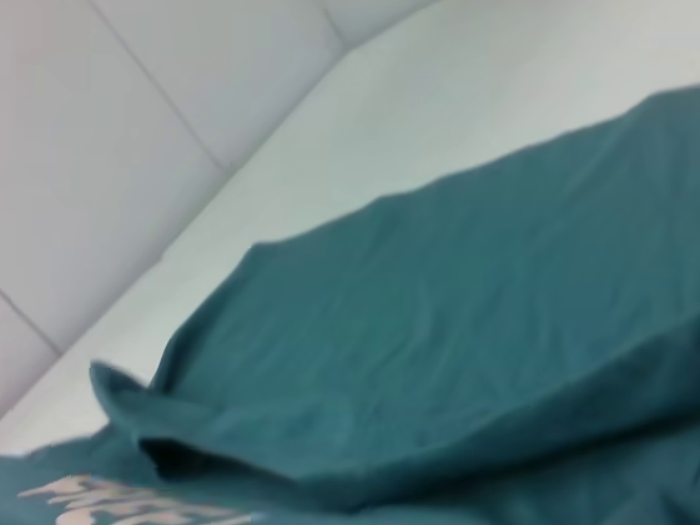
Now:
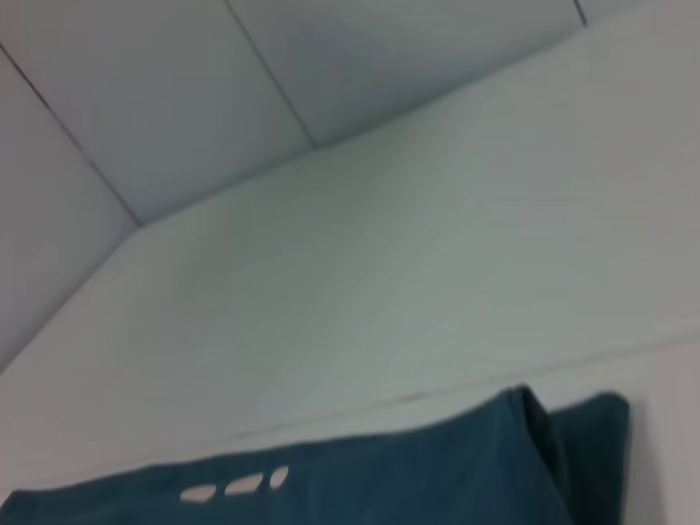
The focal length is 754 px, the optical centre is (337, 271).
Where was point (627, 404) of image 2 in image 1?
out of view
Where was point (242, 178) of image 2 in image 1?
out of view
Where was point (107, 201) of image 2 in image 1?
[320, 29]
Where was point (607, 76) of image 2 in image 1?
out of view
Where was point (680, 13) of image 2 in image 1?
out of view
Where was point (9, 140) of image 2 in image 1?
out of view
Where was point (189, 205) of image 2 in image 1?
[393, 28]
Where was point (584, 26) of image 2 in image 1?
out of view
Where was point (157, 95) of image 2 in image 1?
out of view
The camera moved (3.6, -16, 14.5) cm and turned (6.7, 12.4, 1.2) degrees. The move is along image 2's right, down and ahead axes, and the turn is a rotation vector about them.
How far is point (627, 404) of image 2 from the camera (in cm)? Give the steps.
In image 1: out of view, so can't triangulate
Depth: about 36.4 cm
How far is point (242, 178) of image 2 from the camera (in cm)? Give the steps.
In image 1: out of view, so can't triangulate
Depth: about 116.1 cm
